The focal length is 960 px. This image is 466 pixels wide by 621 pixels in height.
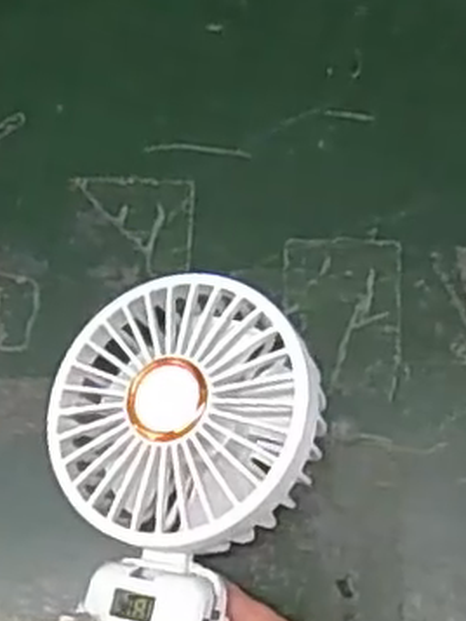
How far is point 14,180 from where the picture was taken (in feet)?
1.272

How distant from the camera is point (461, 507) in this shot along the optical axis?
0.345 m

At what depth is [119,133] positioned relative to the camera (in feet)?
1.289

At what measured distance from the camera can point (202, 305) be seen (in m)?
0.318

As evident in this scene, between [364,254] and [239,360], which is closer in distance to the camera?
[239,360]

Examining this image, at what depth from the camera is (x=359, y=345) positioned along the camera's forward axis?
0.365 m

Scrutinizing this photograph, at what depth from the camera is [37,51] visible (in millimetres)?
402

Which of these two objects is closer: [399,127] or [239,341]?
[239,341]

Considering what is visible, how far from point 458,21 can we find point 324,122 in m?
0.076

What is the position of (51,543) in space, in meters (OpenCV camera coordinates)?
(-0.064, 0.082, 0.344)

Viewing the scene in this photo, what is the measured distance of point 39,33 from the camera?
0.405 meters

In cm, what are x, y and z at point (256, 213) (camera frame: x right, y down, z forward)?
(0.9, -3.9, 38.2)

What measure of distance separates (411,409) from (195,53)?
0.568 ft

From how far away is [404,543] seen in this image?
1.119ft

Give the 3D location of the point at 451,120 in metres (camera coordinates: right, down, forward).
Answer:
(0.090, -0.078, 0.393)

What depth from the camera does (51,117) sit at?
39.5 cm

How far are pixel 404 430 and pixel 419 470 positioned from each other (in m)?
0.016

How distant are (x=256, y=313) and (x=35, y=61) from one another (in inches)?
6.46

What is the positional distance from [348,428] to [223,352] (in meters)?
0.073

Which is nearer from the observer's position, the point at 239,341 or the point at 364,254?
the point at 239,341

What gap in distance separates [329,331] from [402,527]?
0.254 ft
